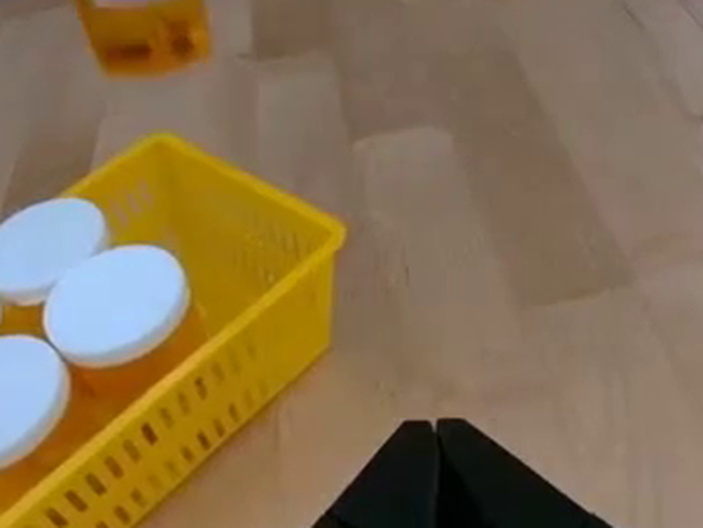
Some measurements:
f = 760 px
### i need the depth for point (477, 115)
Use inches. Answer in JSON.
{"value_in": 14.8}

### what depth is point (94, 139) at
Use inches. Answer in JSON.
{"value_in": 16.8}

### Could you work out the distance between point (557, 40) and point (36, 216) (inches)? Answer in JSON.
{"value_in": 11.2}

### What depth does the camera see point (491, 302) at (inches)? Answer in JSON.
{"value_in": 11.3}

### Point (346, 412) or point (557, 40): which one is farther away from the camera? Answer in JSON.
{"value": "point (557, 40)"}

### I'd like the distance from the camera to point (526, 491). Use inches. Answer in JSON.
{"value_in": 3.1}

